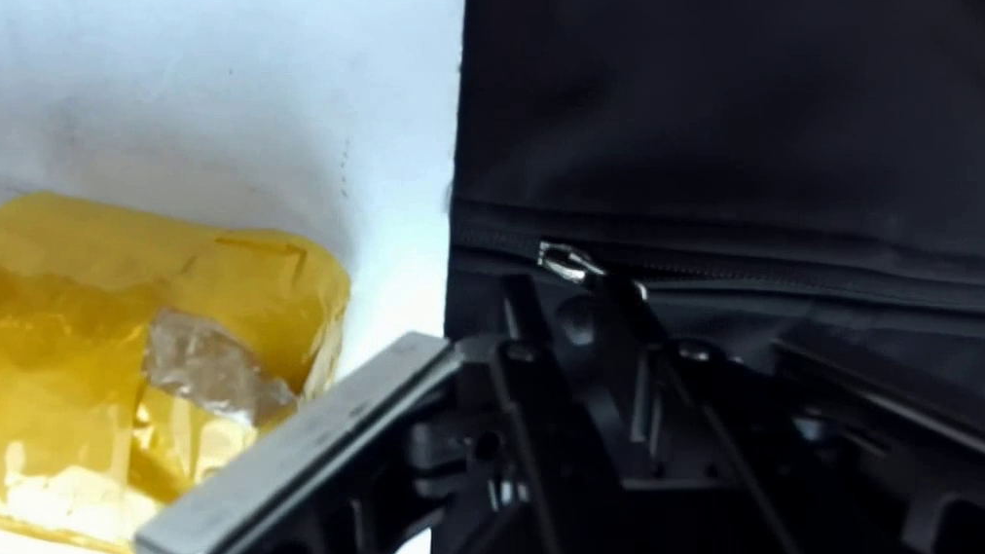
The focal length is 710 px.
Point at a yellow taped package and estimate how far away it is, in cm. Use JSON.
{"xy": [21, 427], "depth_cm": 13.4}
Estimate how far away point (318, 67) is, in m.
0.170
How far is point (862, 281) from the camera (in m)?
0.178
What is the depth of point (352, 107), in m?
0.172
